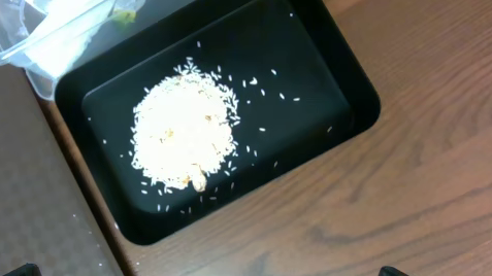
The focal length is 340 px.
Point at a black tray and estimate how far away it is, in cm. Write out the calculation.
Pixel: (263, 30)
Opposite edges: (89, 167), (339, 34)
Span in the image = sqrt((339 - 89)**2 + (167 - 34)**2) = 283 px
True span ~ 27.5 cm
Distance from the camera = focal length * true span / span in the image = 340 * 27.5 / 283 = 33.0 cm
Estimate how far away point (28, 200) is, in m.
0.362
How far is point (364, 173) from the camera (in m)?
0.339
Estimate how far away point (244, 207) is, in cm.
34.6
